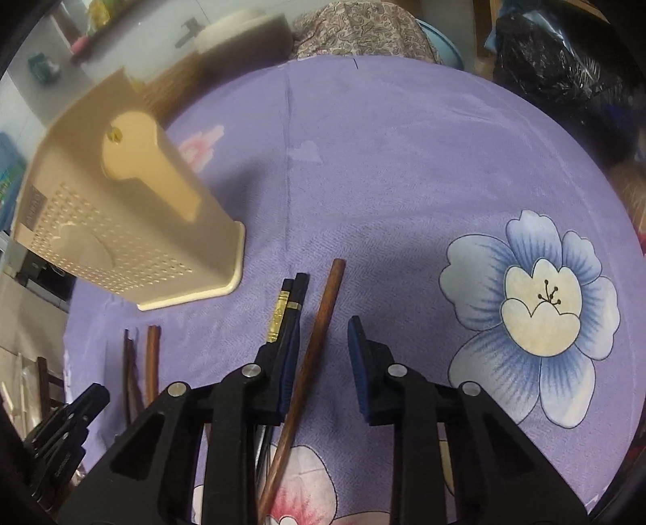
In camera coordinates, the surface at (x=433, y=240) has a depth of 0.139 metres.
Of the surface at (x=345, y=330) and the surface at (x=132, y=306), the one farther from the camera is the surface at (x=132, y=306).
From the look of it, the surface at (x=461, y=124) is 0.174 metres from the camera.
The estimated depth of the surface at (x=345, y=122) from the camera is 0.218 metres.
Of the surface at (x=422, y=449) and the surface at (x=326, y=112), the one farther from the camera is the surface at (x=326, y=112).
The surface at (x=422, y=449) lies at a distance from the surface at (x=132, y=306) of about 0.271 metres.
The 3D distance between the surface at (x=326, y=112) and the surface at (x=461, y=124) comes to 0.141 metres.
